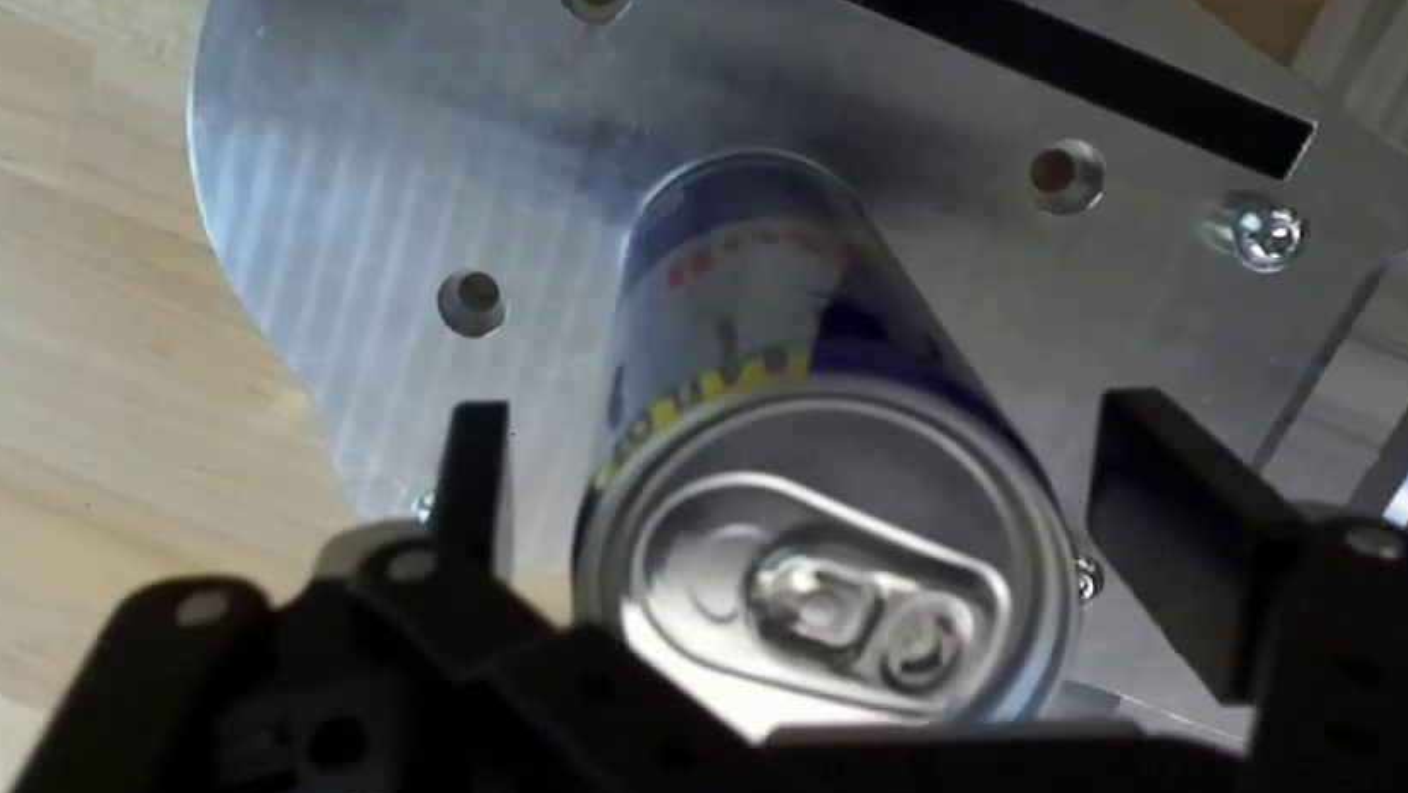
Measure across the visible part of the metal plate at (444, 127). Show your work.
Actual size ≈ 22.9 cm
Edge pixels: (192, 154), (1344, 119)
Apparent size = sqrt((1344 - 192)^2 + (154 - 119)^2) = 1153 px
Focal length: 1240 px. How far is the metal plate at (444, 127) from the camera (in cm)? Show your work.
Depth = focal length * actual size / apparent size = 1240 * 22.9 / 1153 = 24.6 cm
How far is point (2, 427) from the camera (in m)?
0.30
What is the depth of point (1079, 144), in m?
0.25
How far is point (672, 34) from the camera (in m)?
0.24
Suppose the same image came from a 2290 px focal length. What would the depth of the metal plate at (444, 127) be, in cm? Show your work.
Depth = focal length * actual size / apparent size = 2290 * 22.9 / 1153 = 45.5 cm
